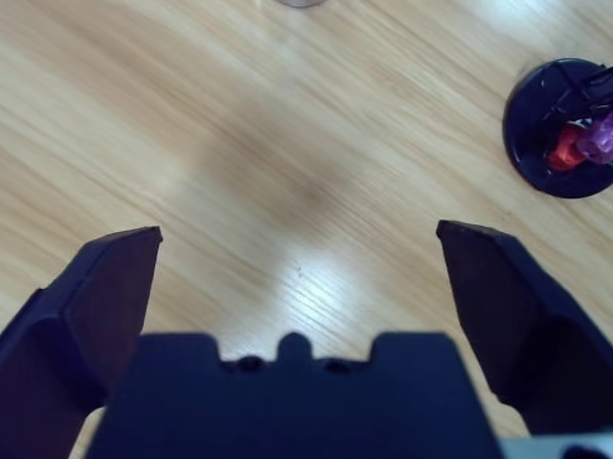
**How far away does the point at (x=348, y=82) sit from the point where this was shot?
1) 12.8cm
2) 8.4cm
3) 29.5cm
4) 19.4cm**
3

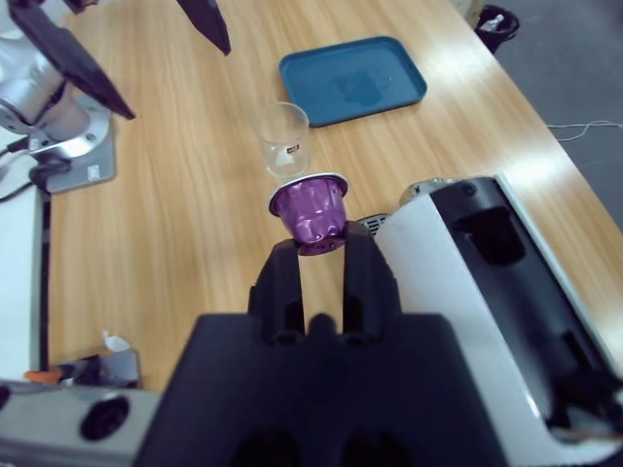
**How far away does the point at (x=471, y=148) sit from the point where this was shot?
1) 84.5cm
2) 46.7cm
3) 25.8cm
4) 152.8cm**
2

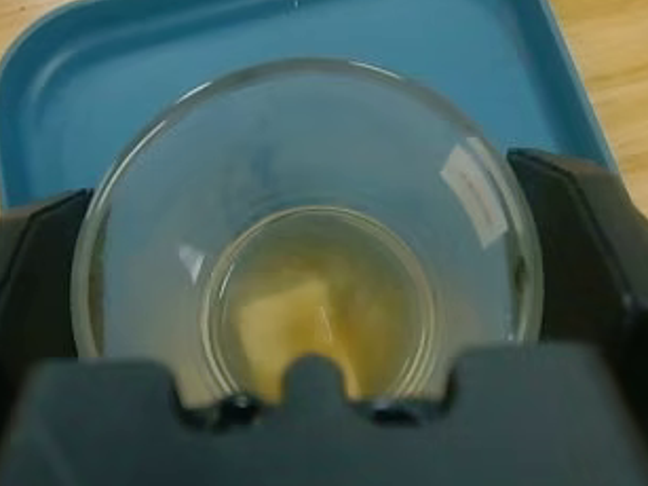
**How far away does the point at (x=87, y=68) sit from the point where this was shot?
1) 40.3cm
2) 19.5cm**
2

